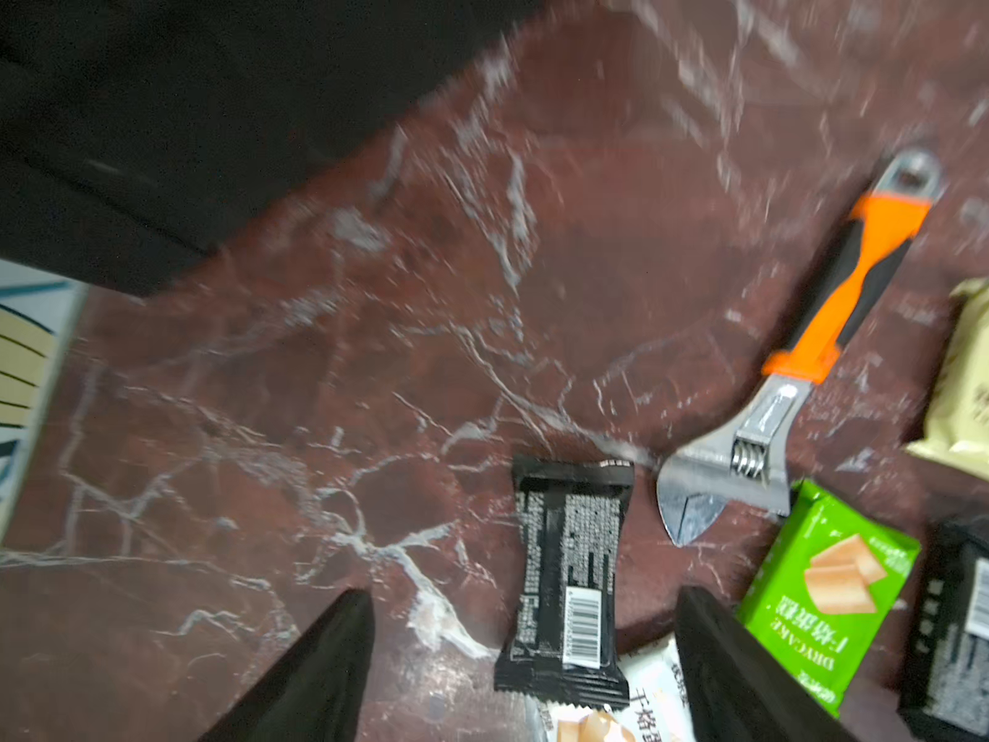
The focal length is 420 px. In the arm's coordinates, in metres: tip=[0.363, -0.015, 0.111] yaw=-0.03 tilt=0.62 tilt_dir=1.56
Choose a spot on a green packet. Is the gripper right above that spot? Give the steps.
Green packet: at (824, 598)
Where the gripper would land: (526, 525)
Offset right in the picture: about 0.122 m
Offset up in the picture: about -0.027 m
Picture right, in the arm's axes = (cos(yaw), sin(yaw)) = (cos(-0.03), sin(-0.03)) = (1.000, -0.030)
Picture up, in the arm's axes = (-sin(yaw), cos(yaw)) = (0.030, 1.000)
Move = offset right * picture right + offset up * picture up = 0.122 * (1.000, -0.030) + (-0.027) * (0.030, 1.000) = (0.121, -0.031) m
Target = tip + move = (0.363, -0.015) + (0.121, -0.031) = (0.484, -0.046) m
Length of the move = sqrt(0.121^2 + (-0.031)^2) = 0.125 m
Lined up (within 0.02 m)? 0.125 >= 0.02, so no
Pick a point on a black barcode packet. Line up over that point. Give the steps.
Black barcode packet: at (562, 579)
Where the gripper would land: (526, 525)
Offset right in the picture: about 0.015 m
Offset up in the picture: about -0.021 m
Picture right, in the arm's axes = (cos(yaw), sin(yaw)) = (cos(-0.03), sin(-0.03)) = (1.000, -0.030)
Picture up, in the arm's axes = (-sin(yaw), cos(yaw)) = (0.030, 1.000)
Move = offset right * picture right + offset up * picture up = 0.015 * (1.000, -0.030) + (-0.021) * (0.030, 1.000) = (0.014, -0.021) m
Target = tip + move = (0.363, -0.015) + (0.014, -0.021) = (0.377, -0.036) m
Length of the move = sqrt(0.014^2 + (-0.021)^2) = 0.025 m
Lined up before the move (within 0.02 m)? 0.025 >= 0.02, so no
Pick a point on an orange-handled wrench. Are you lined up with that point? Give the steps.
Orange-handled wrench: at (831, 323)
Where the gripper would land: (526, 525)
Offset right in the picture: about 0.135 m
Offset up in the picture: about 0.081 m
Picture right, in the arm's axes = (cos(yaw), sin(yaw)) = (cos(-0.03), sin(-0.03)) = (1.000, -0.030)
Picture up, in the arm's axes = (-sin(yaw), cos(yaw)) = (0.030, 1.000)
Move = offset right * picture right + offset up * picture up = 0.135 * (1.000, -0.030) + 0.081 * (0.030, 1.000) = (0.137, 0.077) m
Target = tip + move = (0.363, -0.015) + (0.137, 0.077) = (0.500, 0.062) m
Length of the move = sqrt(0.137^2 + 0.077^2) = 0.157 m
Lined up (within 0.02 m)? 0.157 >= 0.02, so no
